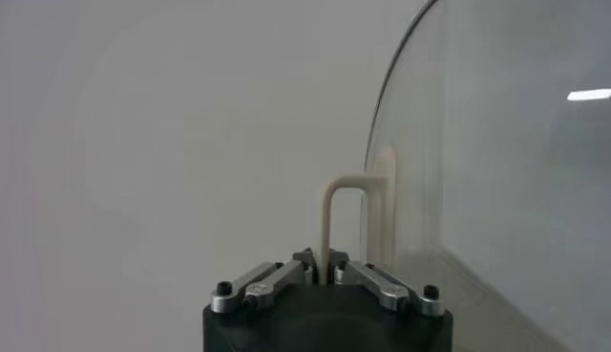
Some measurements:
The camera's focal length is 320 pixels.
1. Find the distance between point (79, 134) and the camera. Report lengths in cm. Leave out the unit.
56.7
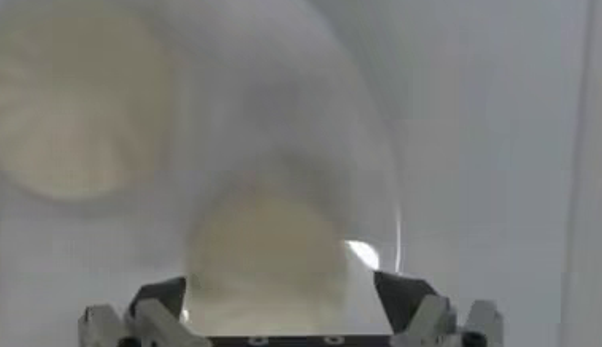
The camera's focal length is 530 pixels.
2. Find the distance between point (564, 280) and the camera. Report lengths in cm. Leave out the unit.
37.4
